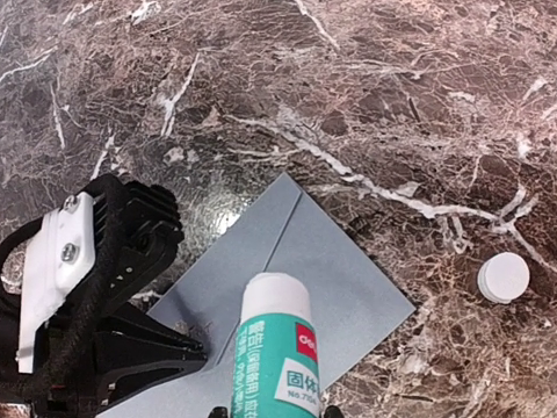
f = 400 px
Prompt: Estimate how far point [451, 285] lies from point [224, 266] in the physical scene. Use millimeters.
Response: 132 millimetres.

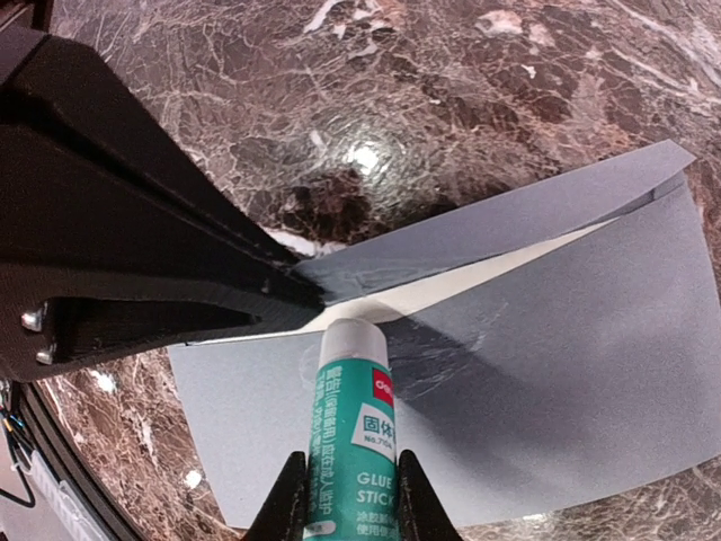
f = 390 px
Prompt: Estimate how far point [375, 452] lies from point [386, 358] in the physical scene. Use millimeters.
Response: 35 millimetres.

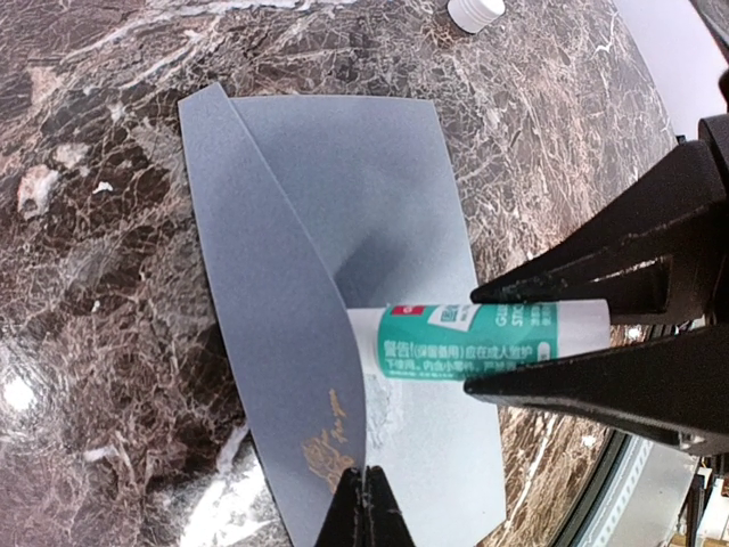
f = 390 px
Prompt: Estimate how far point [324, 427] lies from point [349, 298] in the physical scene. Use millimeters.
Response: 51 millimetres.

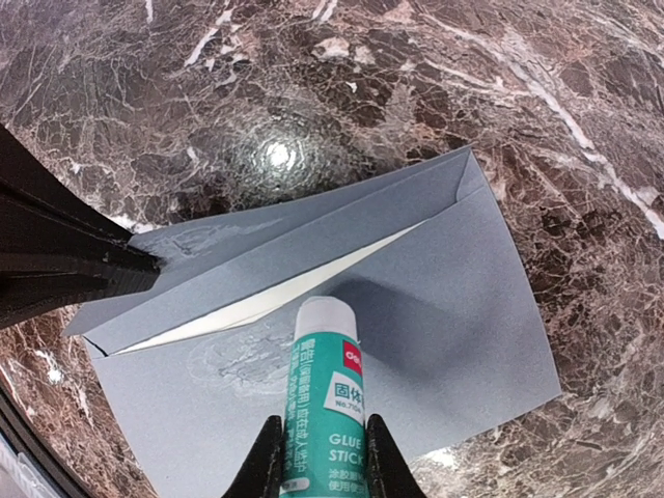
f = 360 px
Prompt: Estimate how far point [447, 336] lies from point [185, 32] in the physical scene. Use millimeters.
Response: 202 millimetres.

